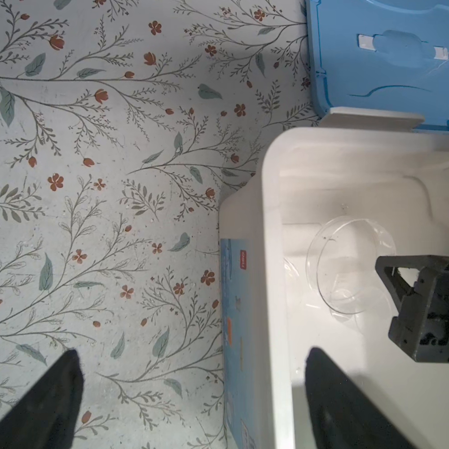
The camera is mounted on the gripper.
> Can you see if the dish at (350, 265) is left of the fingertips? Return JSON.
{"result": false}
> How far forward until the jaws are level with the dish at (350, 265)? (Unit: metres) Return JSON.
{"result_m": 0.253}
